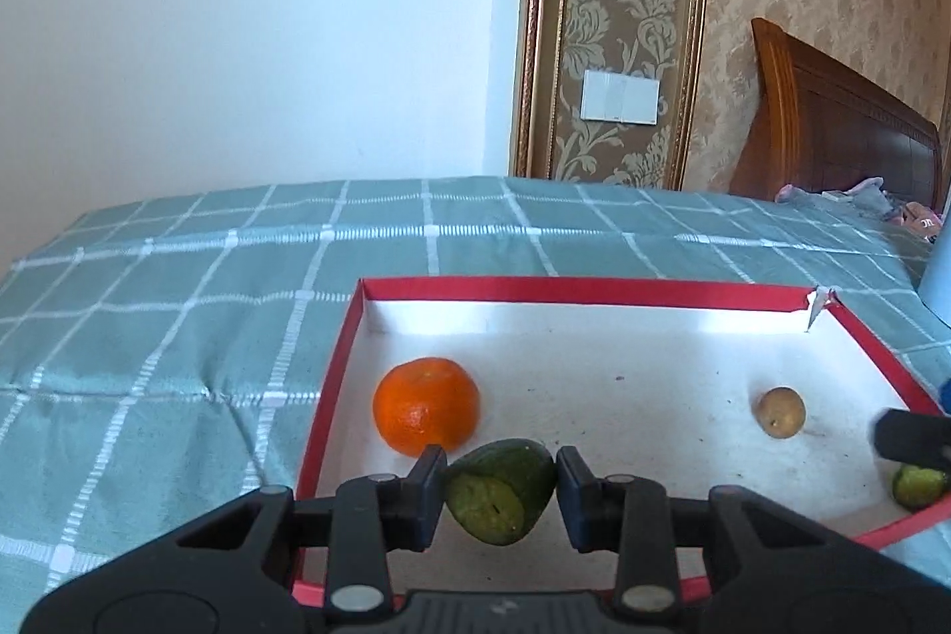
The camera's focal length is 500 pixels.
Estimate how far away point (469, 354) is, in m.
0.268
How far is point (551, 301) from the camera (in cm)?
28.6
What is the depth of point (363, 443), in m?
0.207
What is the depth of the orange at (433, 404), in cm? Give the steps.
Real span: about 4.4 cm
Edge pixels: (374, 414), (479, 398)
Span in the image = sqrt((479 - 374)^2 + (414 - 398)^2) = 106 px
Distance = focal length * real span / span in the image = 500 * 4.4 / 106 = 20.8 cm
